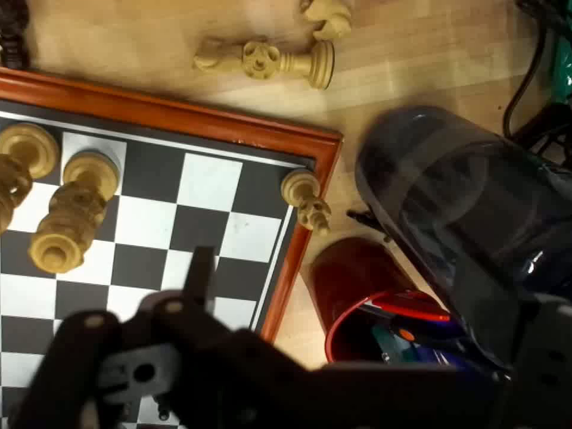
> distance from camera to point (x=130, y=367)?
Point (x=130, y=367) is at a depth of 107 millimetres.
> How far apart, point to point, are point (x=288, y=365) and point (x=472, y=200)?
A straight line from point (x=288, y=365) to point (x=472, y=200) would be 174 millimetres long.
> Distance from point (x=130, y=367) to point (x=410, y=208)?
From point (x=410, y=208) to point (x=130, y=367) it is 195 millimetres.
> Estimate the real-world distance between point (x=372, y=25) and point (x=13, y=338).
The straight-line distance between point (x=372, y=25) and point (x=13, y=338) is 359 millimetres.
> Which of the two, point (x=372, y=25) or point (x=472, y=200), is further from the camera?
In terms of distance to the camera, between point (x=372, y=25) and point (x=472, y=200) the larger belongs to point (x=372, y=25).
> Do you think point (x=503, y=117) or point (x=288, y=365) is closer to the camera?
Looking at point (x=503, y=117) and point (x=288, y=365), the camera sits closer to point (x=288, y=365).
